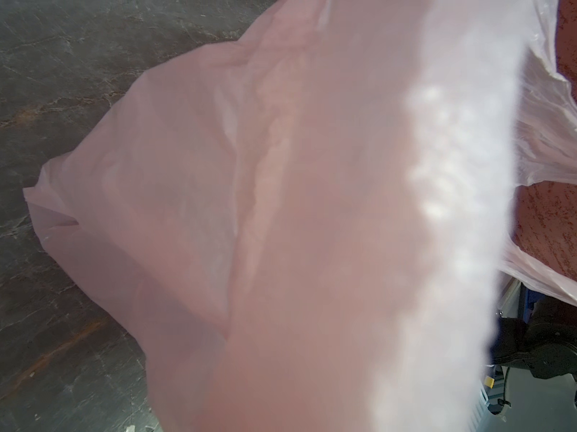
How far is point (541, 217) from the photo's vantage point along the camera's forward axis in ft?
1.80

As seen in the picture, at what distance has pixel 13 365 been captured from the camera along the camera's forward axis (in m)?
0.15

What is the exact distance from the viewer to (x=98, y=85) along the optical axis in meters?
0.23

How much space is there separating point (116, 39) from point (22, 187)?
170 millimetres

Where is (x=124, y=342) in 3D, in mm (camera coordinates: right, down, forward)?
(-127, 92, 185)

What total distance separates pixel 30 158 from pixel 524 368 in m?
0.57

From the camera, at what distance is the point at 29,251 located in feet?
0.56

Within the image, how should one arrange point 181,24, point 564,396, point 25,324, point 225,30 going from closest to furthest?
1. point 25,324
2. point 181,24
3. point 225,30
4. point 564,396

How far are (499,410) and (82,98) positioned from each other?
670 millimetres

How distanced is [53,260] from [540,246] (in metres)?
0.83

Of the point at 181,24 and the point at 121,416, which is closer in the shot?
the point at 121,416

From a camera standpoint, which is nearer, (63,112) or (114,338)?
(114,338)

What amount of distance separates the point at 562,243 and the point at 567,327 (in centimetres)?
35.3

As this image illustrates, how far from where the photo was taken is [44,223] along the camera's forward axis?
0.17m

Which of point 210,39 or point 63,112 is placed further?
point 210,39

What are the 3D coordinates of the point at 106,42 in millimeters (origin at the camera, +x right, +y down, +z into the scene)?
(-187, -167, 242)

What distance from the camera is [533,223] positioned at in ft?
1.83

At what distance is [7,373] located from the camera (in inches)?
5.91

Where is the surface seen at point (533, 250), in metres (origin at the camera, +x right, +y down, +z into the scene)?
(0.556, 0.072, 0.571)

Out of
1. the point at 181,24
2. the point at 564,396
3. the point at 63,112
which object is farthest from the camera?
the point at 564,396

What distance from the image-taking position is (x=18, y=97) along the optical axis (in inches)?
7.55

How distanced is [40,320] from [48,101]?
16.9 centimetres

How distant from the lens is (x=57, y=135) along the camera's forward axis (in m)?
0.20
